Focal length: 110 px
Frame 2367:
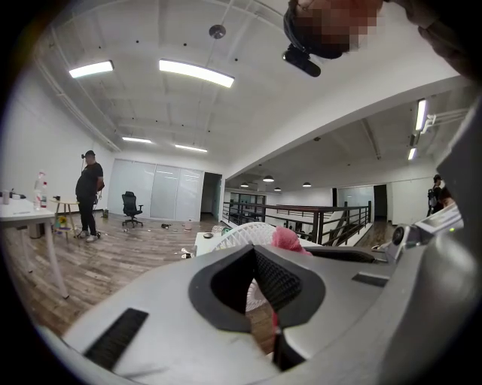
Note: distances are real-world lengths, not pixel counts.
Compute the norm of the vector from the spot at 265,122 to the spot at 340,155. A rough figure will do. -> 3.7 m or so.
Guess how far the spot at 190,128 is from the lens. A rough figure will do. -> The spot at 190,128 sits about 3.8 m away.
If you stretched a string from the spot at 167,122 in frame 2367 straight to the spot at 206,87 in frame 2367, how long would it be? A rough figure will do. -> Looks like 2.3 m.
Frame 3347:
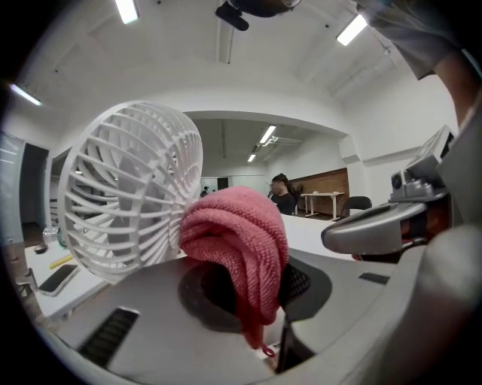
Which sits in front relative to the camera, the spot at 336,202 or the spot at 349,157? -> Closer: the spot at 349,157
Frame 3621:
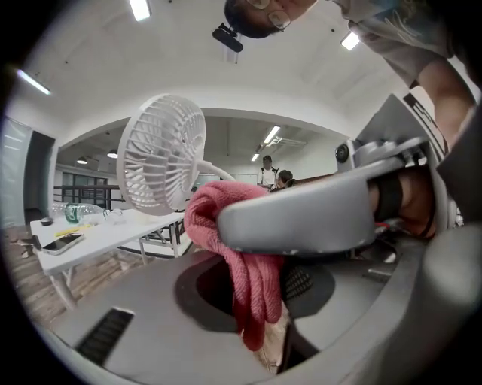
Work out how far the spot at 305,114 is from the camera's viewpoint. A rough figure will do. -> 1.7 m from the camera.
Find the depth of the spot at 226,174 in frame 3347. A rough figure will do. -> The spot at 226,174 in frame 3347 sits about 5.3 m away.
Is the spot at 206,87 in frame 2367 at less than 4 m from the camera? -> Yes
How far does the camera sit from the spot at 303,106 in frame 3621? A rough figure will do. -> 1.7 m or so.
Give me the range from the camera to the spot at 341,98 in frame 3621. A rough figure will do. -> About 1.9 m from the camera.
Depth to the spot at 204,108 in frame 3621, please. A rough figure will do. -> The spot at 204,108 in frame 3621 sits about 1.4 m away.
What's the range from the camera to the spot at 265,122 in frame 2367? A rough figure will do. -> The camera is 2.7 m from the spot at 265,122 in frame 2367.
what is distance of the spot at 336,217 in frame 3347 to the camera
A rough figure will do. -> 2.6 m from the camera.
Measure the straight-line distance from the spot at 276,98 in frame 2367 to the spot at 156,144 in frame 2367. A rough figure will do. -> Somewhere around 5.1 m.
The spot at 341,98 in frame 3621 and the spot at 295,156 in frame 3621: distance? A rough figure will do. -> 2.9 m
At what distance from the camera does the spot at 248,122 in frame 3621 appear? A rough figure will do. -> Looks like 3.7 m.
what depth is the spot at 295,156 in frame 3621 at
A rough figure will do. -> Looks like 4.6 m.
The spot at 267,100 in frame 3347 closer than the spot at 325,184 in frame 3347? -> Yes
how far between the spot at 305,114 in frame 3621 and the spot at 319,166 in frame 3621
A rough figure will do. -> approx 2.1 m
